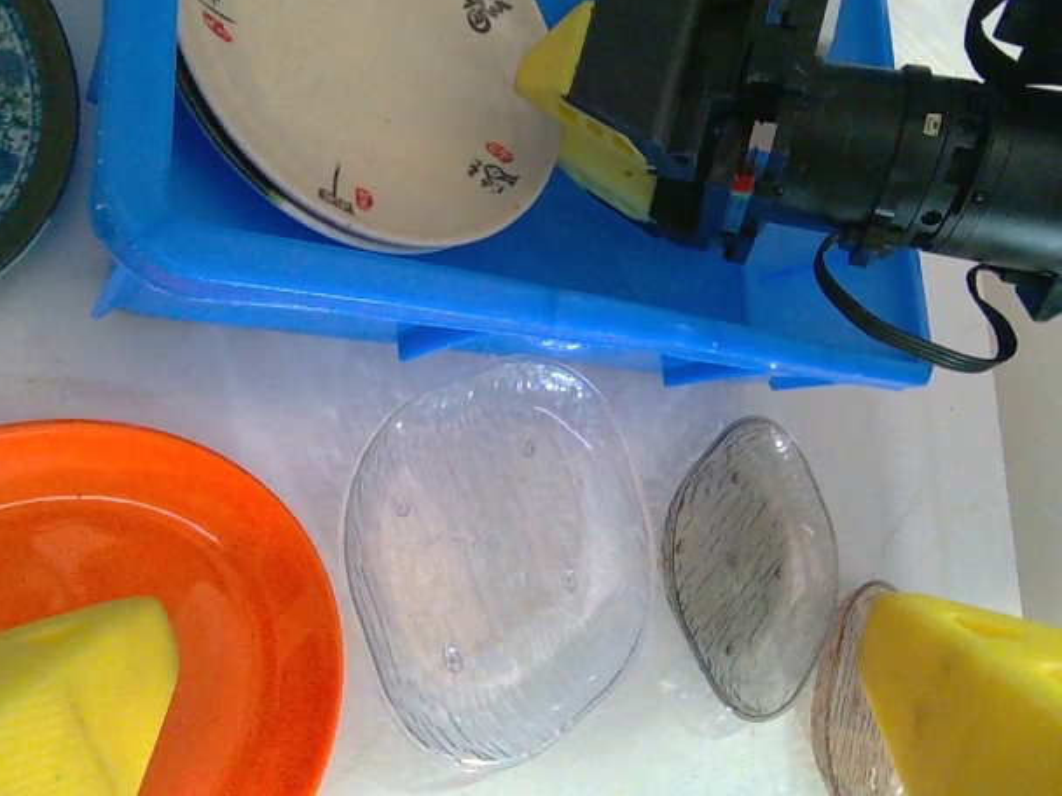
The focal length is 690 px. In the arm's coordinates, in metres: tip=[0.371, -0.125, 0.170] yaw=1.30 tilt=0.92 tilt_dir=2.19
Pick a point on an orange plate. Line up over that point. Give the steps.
Orange plate: pixel (70, 515)
Where the gripper would land: (209, 579)
Error right in the picture ≈ -0.037 m
Error up in the picture ≈ 0.019 m
Picture right, in the arm's axes = (cos(yaw), sin(yaw)) = (cos(1.30), sin(1.30)) = (0.267, 0.964)
Picture up, in the arm's axes = (-sin(yaw), cos(yaw)) = (-0.964, 0.267)
Move = error right * picture right + error up * picture up = -0.037 * (0.267, 0.964) + 0.019 * (-0.964, 0.267) = (-0.028, -0.031) m
Target = tip + move = (0.371, -0.125) + (-0.028, -0.031) = (0.343, -0.156) m
Length of the move = sqrt((-0.028)^2 + (-0.031)^2) = 0.042 m
Lined up already (within 0.02 m)? 0.042 >= 0.02, so no
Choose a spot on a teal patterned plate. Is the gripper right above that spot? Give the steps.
Teal patterned plate: pixel (11, 102)
Where the gripper would land: (209, 579)
Error right in the picture ≈ -0.064 m
Error up in the picture ≈ 0.130 m
Picture right, in the arm's axes = (cos(yaw), sin(yaw)) = (cos(1.30), sin(1.30)) = (0.267, 0.964)
Picture up, in the arm's axes = (-sin(yaw), cos(yaw)) = (-0.964, 0.267)
Move = error right * picture right + error up * picture up = -0.064 * (0.267, 0.964) + 0.130 * (-0.964, 0.267) = (-0.142, -0.027) m
Target = tip + move = (0.371, -0.125) + (-0.142, -0.027) = (0.229, -0.152) m
Length of the move = sqrt((-0.142)^2 + (-0.027)^2) = 0.145 m
Lined up (within 0.02 m)? 0.145 >= 0.02, so no
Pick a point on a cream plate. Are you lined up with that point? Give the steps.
Cream plate: pixel (357, 75)
Where the gripper would land: (209, 579)
Error right in the picture ≈ 0.034 m
Error up in the picture ≈ 0.177 m
Picture right, in the arm's axes = (cos(yaw), sin(yaw)) = (cos(1.30), sin(1.30)) = (0.267, 0.964)
Picture up, in the arm's axes = (-sin(yaw), cos(yaw)) = (-0.964, 0.267)
Move = error right * picture right + error up * picture up = 0.034 * (0.267, 0.964) + 0.177 * (-0.964, 0.267) = (-0.162, 0.080) m
Target = tip + move = (0.371, -0.125) + (-0.162, 0.080) = (0.209, -0.045) m
Length of the move = sqrt((-0.162)^2 + 0.080^2) = 0.181 m
Lined up (within 0.02 m)? 0.181 >= 0.02, so no
